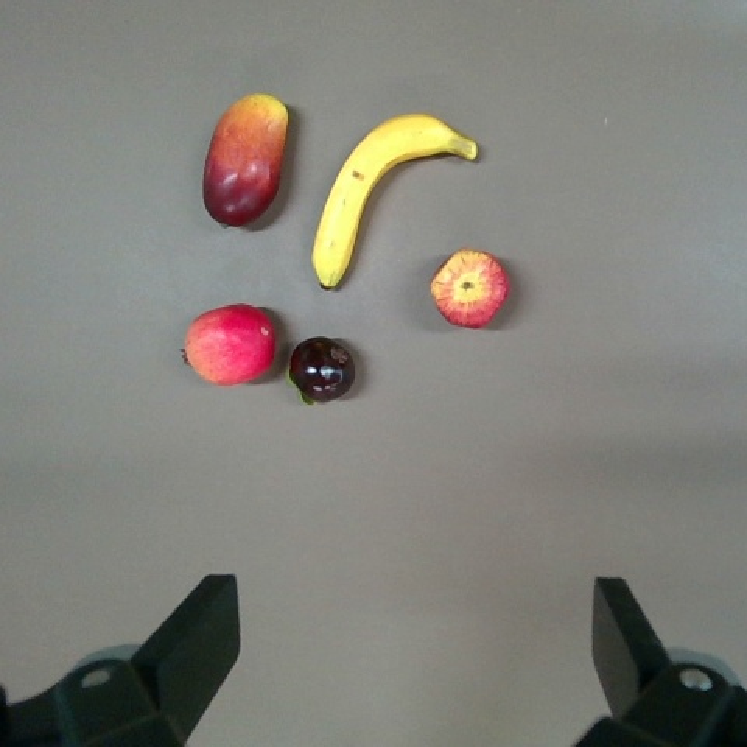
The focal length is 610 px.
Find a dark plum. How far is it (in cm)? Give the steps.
Pixel: (321, 366)
Edge pixels: (288, 369), (354, 369)
Size in the image = 354 − 288 = 66 px
Actual size ≈ 5.9 cm
Depth = focal length × actual size / size in the image = 610 × 5.9 / 66 = 54.5 cm
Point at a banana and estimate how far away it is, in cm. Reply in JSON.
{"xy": [408, 136], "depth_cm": 54.0}
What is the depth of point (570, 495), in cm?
60.1
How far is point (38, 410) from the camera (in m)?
0.620
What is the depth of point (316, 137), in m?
0.576
